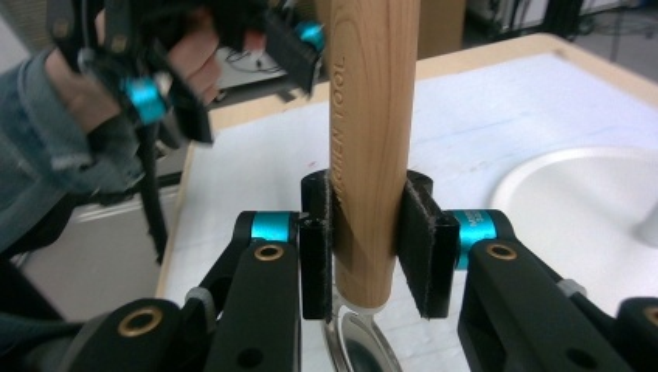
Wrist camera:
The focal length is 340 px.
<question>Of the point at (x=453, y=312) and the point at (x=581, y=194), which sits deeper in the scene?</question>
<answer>the point at (x=581, y=194)</answer>
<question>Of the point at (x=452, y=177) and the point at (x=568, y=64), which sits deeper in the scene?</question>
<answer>the point at (x=568, y=64)</answer>
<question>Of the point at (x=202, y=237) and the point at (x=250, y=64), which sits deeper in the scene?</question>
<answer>the point at (x=250, y=64)</answer>
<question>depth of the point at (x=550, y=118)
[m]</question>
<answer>0.361 meters</answer>
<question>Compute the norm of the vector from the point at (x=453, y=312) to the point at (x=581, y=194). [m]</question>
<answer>0.147 meters</answer>
